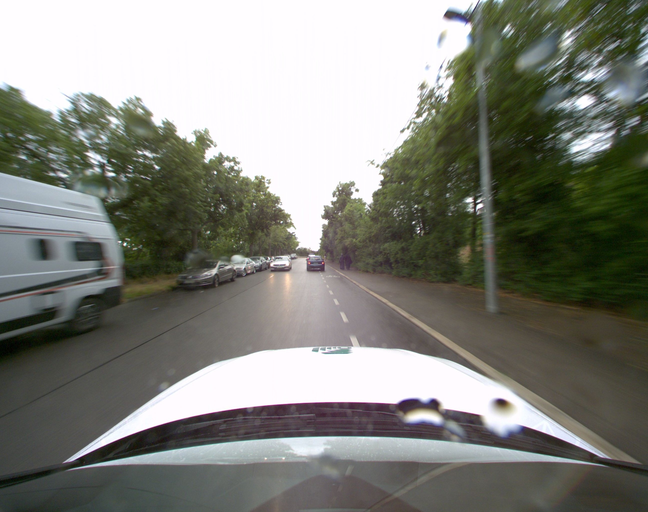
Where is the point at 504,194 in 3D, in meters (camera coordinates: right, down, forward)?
(4.75, -1.60, 6.54)

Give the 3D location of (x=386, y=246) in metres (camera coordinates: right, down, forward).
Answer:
(3.72, -0.49, 15.65)

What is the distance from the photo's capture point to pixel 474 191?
24.5 ft

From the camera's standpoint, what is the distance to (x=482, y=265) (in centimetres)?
1012

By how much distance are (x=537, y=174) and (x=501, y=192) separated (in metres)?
0.87

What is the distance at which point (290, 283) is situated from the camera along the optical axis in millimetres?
12813

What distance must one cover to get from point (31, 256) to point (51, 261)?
31 centimetres

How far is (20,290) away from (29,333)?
0.82 metres

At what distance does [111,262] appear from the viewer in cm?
584

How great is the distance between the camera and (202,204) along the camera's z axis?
13342 mm

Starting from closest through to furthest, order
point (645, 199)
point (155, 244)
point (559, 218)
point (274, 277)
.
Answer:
point (645, 199) < point (559, 218) < point (274, 277) < point (155, 244)

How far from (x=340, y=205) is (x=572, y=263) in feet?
88.7

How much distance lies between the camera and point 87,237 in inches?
207

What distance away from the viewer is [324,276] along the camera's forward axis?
17077 mm

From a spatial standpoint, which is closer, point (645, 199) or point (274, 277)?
point (645, 199)

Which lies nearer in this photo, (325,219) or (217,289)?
(217,289)

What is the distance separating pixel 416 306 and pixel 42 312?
8009 mm

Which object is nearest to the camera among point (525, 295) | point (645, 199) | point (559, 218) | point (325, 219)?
point (645, 199)

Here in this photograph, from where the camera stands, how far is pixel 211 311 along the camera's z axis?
22.1ft

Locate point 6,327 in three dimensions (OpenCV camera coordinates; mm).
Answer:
(-5060, 1124, 3810)

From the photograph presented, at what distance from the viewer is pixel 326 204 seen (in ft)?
104

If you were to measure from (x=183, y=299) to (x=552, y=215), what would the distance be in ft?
38.2

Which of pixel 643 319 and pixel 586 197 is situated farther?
pixel 586 197
